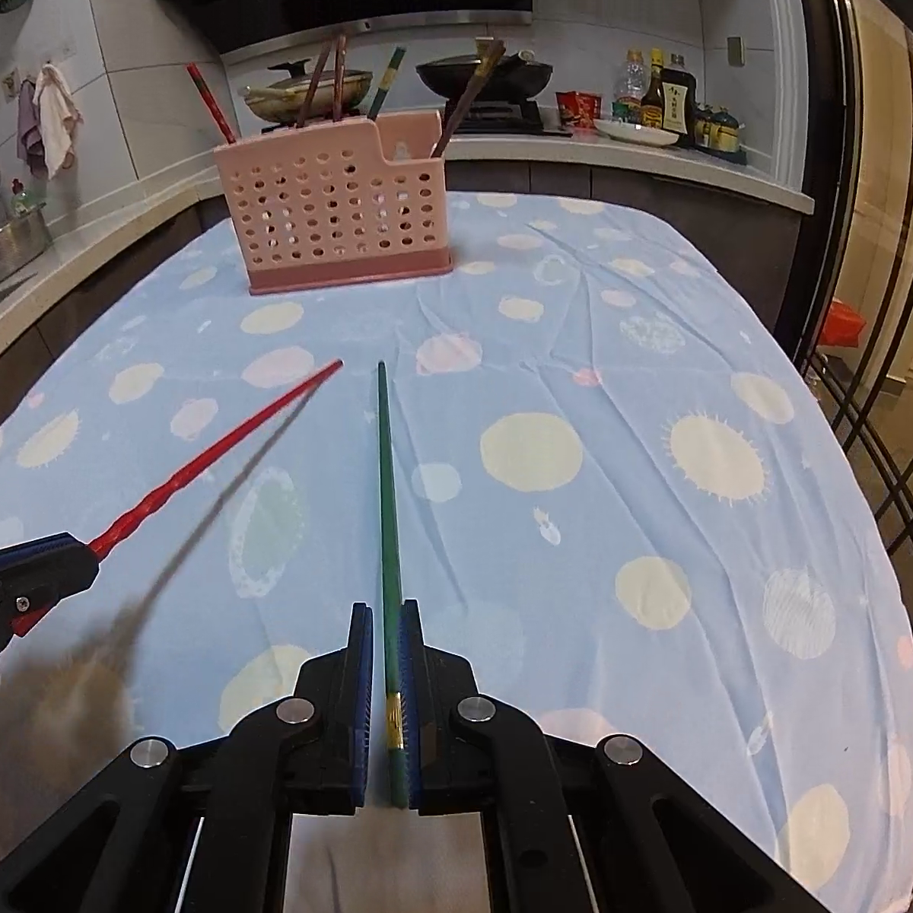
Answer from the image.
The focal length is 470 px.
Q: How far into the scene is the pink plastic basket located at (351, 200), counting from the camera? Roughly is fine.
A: Roughly 32 centimetres
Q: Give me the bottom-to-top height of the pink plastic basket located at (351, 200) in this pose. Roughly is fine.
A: Roughly 13 centimetres
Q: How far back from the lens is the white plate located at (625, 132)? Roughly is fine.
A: Roughly 66 centimetres
